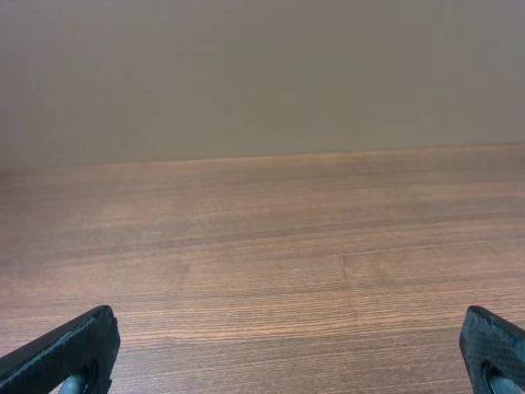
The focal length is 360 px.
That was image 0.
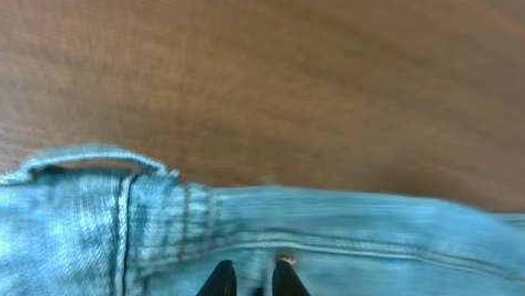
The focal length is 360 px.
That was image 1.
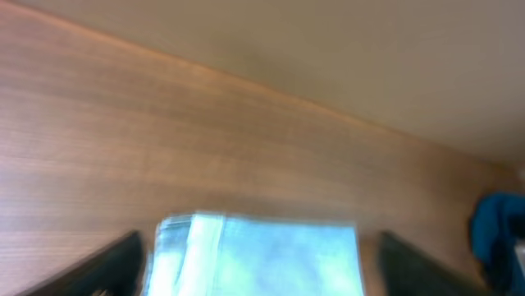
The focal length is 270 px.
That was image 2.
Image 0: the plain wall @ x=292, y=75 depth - 0.546 m
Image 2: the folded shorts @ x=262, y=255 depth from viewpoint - 0.327 m
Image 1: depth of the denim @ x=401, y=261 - 0.205 m
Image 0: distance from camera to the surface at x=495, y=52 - 0.517 m
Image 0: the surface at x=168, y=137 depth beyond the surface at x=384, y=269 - 0.255 m
